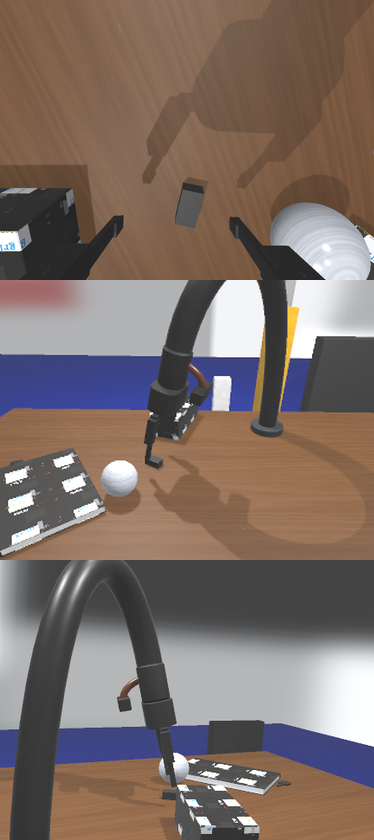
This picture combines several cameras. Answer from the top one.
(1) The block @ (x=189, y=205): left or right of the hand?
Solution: right
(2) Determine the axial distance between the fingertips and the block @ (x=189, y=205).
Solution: about 2.4 cm
